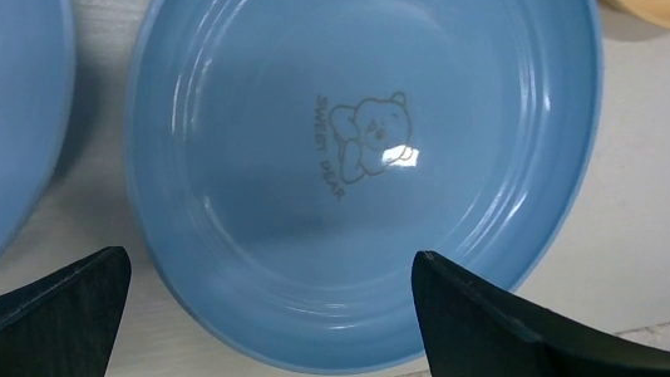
**Question:** Say how far the tool tip is from the round light-blue plate at column 363, row 83. Use a full sentence.
**Answer:** The distance separating the round light-blue plate at column 363, row 83 from the fingertips is 9 cm.

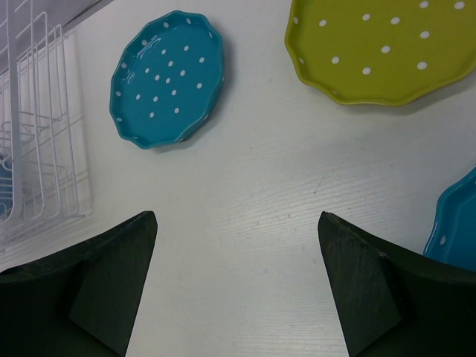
**Question:** Say how far the tool tip is from the teal dotted plate at column 167, row 78. Use a full sentence.
**Answer:** The distance separating the teal dotted plate at column 167, row 78 from the fingertips is 32 cm.

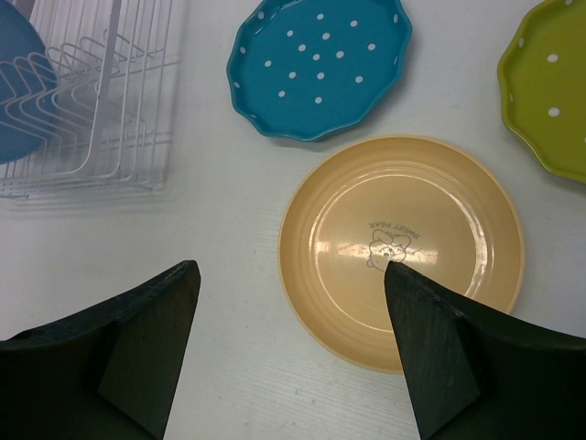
**Question:** Say how far the tool tip is from the lime green dotted plate at column 549, row 82. Use a full sentence.
**Answer:** The distance separating the lime green dotted plate at column 549, row 82 from the fingertips is 29 cm.

